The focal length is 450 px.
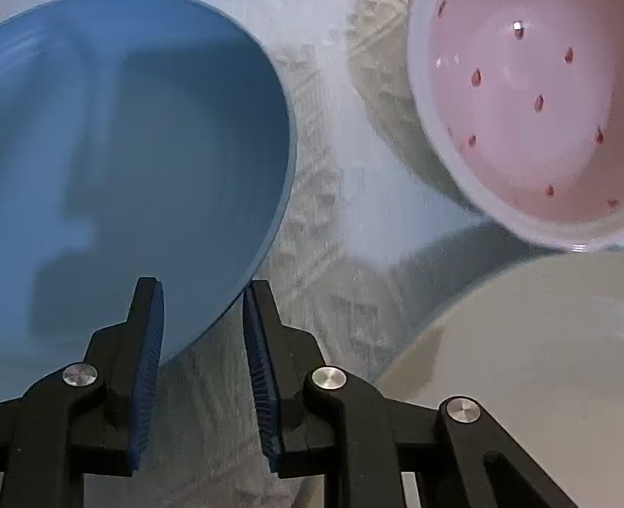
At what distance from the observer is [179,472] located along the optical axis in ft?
0.428

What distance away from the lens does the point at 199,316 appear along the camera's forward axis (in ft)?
0.423

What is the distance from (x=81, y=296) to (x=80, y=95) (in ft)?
0.299

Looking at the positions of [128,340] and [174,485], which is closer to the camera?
[128,340]

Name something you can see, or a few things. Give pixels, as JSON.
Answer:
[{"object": "cream plate", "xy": [570, 388]}]

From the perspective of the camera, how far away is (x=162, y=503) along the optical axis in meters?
0.126

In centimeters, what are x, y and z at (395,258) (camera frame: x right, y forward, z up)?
(3.1, 16.2, -0.2)

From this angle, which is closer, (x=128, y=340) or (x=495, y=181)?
(x=128, y=340)

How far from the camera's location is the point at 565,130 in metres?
0.168

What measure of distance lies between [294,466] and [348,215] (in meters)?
0.108

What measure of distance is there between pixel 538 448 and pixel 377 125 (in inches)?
5.73

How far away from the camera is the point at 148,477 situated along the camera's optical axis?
0.421 ft

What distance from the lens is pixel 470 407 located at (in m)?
0.081

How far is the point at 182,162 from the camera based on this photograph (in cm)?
16.0

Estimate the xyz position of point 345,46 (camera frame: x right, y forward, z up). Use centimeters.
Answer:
(2.0, 20.1, 9.9)

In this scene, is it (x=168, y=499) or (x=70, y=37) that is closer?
(x=168, y=499)

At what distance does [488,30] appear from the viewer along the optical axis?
16.4 centimetres

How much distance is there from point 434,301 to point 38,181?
0.536ft
